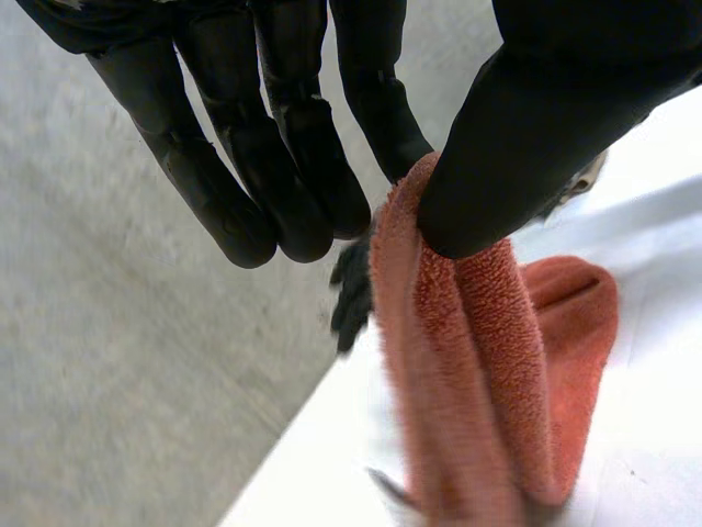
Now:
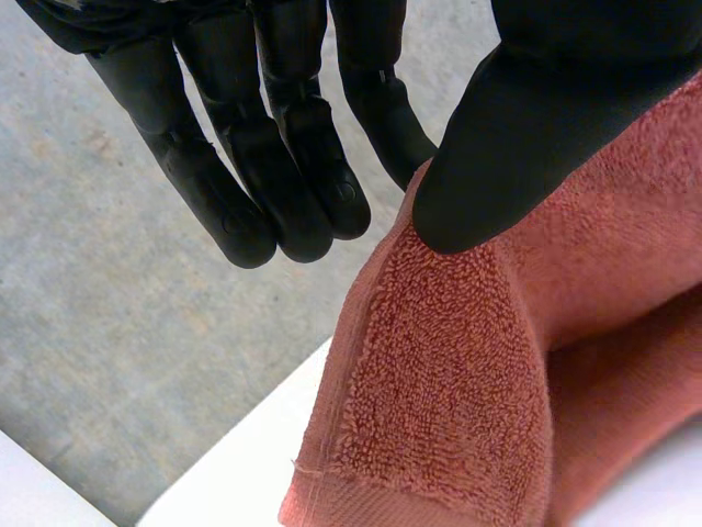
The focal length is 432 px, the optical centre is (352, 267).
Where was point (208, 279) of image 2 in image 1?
[55, 503]
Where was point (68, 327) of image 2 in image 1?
out of view
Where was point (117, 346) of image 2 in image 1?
out of view
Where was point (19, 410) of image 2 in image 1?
out of view
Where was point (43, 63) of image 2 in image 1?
out of view
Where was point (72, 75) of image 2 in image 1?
out of view
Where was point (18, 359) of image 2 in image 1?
out of view
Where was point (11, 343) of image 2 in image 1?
out of view
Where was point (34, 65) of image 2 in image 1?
out of view
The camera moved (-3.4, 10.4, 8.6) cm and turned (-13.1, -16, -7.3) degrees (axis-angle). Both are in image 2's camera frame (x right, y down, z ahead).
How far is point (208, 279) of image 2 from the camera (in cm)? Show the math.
In image 1: (55, 503)
Lens distortion: small
Corrected for the turn = (55, 503) rotated by (13.1, 16, 7.3) degrees = (206, 342)
Parallax in y = 342 - 279 = 63 px
Pixels from centre = 342 - 267 = 75 px
Depth = (focal length * move down - pixels from centre * move ahead) / parallax = (432 * 10.4 - 75 * 8.6) / 63 = (4492.8 - 645) / 63 = 3847.8 / 63 = 61.1 cm
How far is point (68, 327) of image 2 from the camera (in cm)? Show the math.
In image 1: out of view, so can't triangulate
Estimated depth: about 56.0 cm
